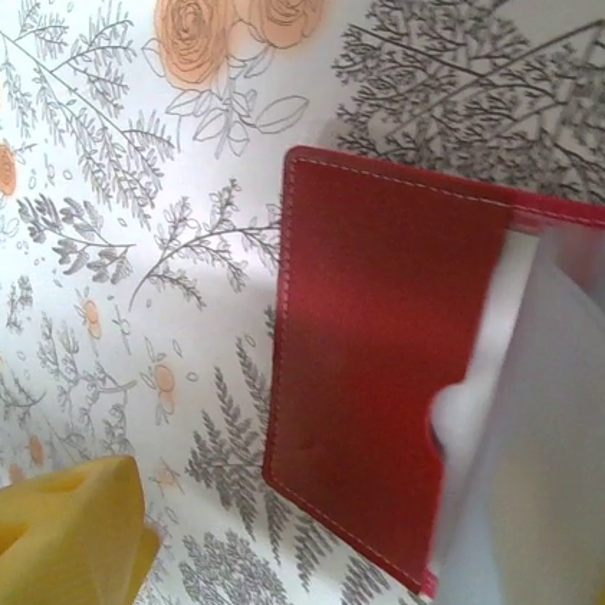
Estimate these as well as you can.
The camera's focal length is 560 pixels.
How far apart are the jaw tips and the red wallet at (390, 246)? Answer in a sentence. The red wallet at (390, 246) lies roughly 5.3 cm from the fingertips.
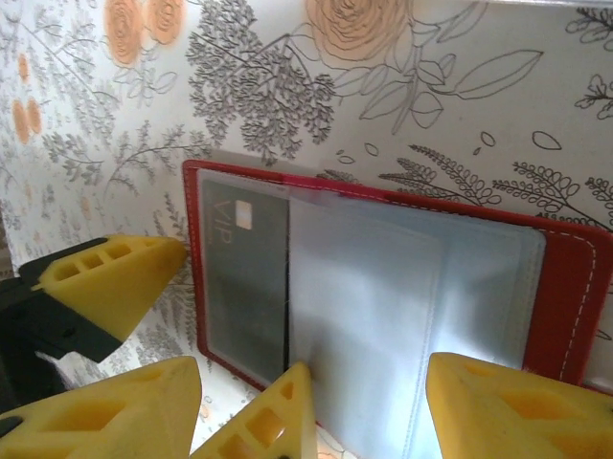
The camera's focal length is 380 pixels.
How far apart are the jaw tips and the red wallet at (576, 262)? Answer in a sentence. The red wallet at (576, 262) lies roughly 6.8 cm from the fingertips.
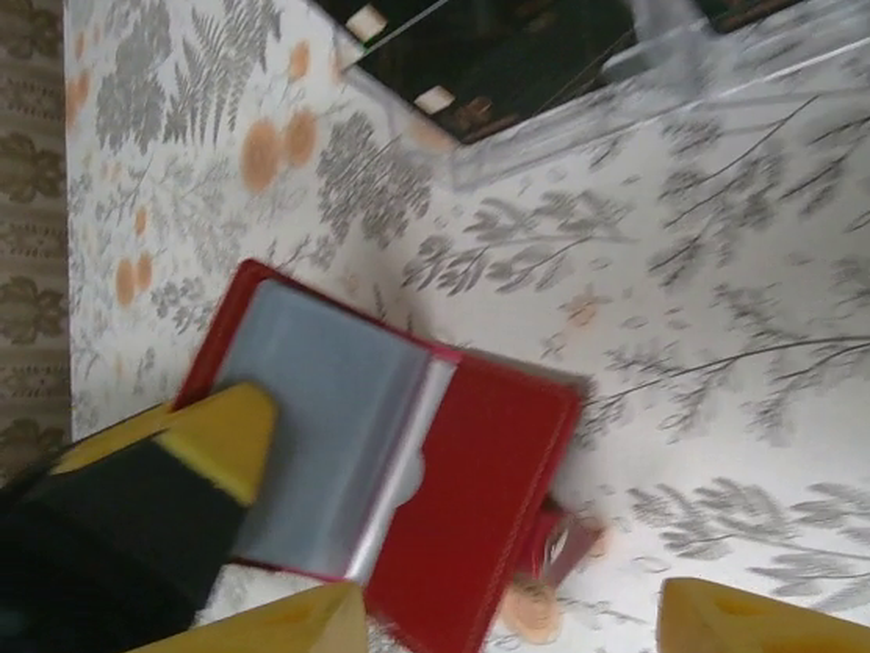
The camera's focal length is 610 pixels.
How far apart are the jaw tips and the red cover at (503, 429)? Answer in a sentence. The red cover at (503, 429) lies roughly 11.8 cm from the fingertips.
